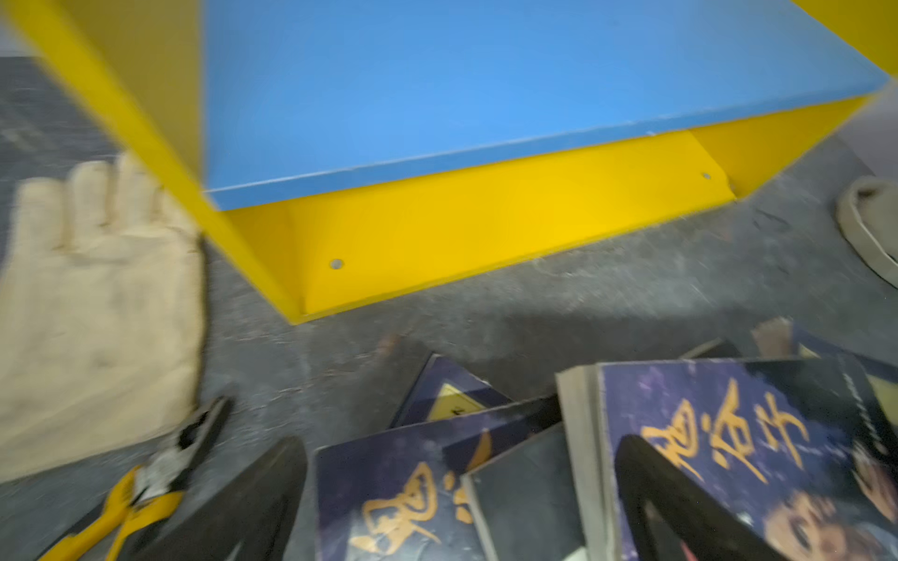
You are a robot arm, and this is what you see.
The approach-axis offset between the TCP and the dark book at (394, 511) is 0.033 meters.
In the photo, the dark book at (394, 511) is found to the left of the gripper.
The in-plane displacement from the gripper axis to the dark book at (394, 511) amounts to 0.030 meters to the left and 0.086 meters down.
